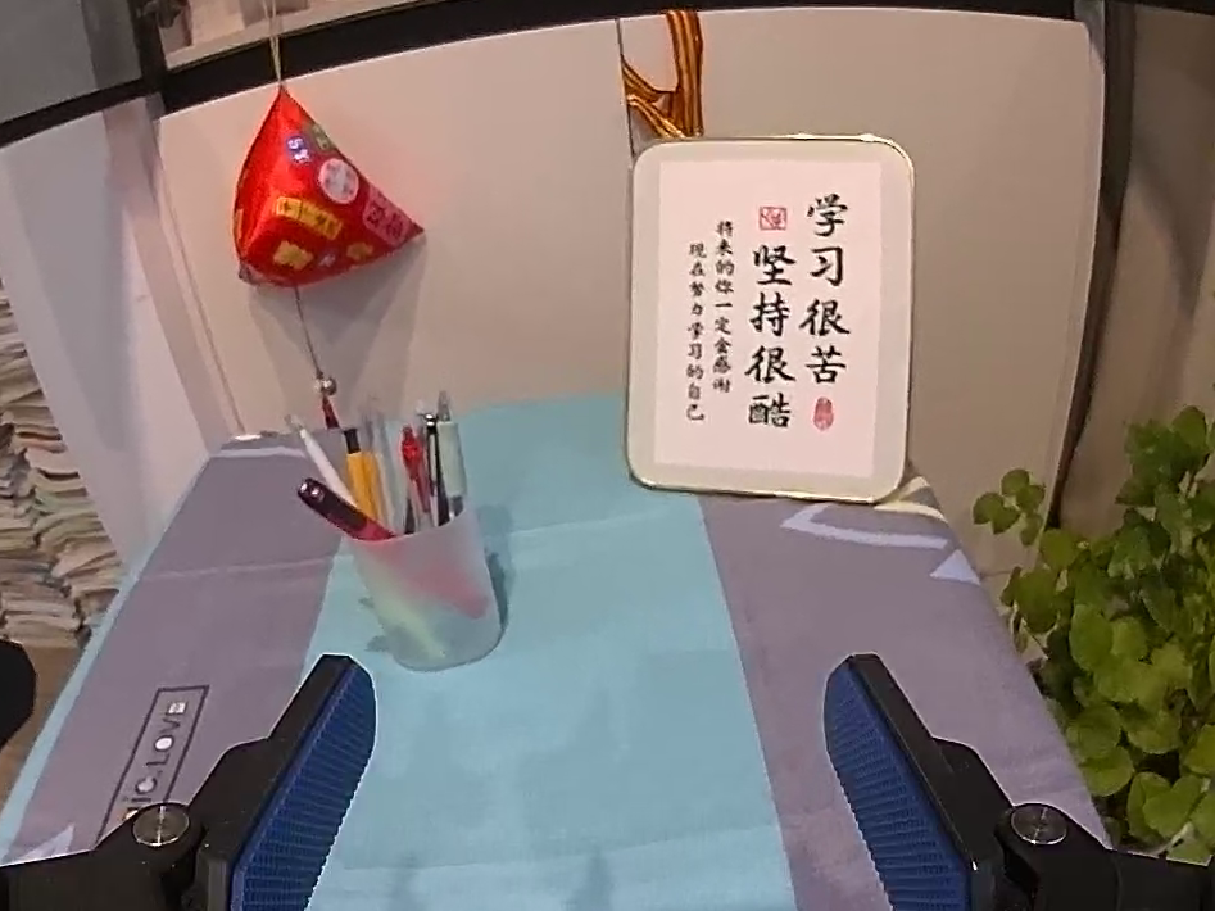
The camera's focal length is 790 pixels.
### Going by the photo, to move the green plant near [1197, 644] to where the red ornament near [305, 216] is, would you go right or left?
left

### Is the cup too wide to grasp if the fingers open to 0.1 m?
nope

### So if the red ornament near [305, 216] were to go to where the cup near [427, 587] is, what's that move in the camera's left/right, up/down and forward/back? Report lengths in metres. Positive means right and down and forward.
(0.182, 0.288, -0.266)

